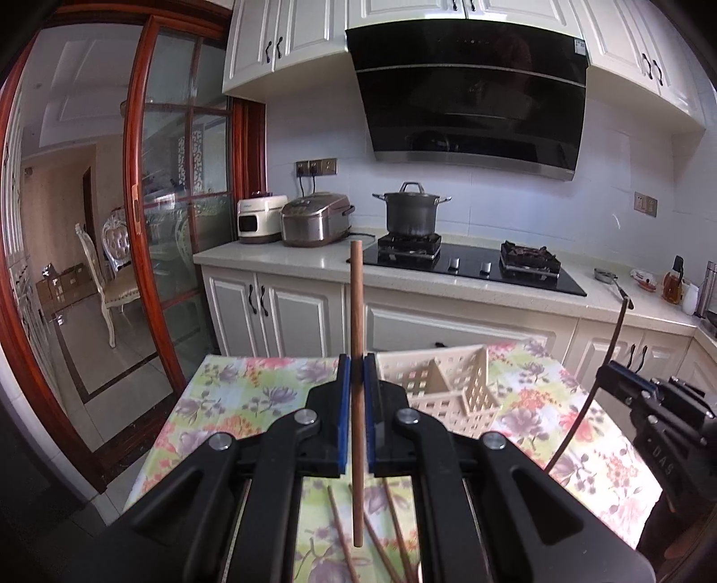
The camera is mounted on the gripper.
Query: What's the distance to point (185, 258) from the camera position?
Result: 126.7 cm.
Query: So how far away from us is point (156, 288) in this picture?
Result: 105.9 cm.
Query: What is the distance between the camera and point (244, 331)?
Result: 119.2 cm.
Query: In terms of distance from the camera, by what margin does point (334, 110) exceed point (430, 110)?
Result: 33.0 cm.
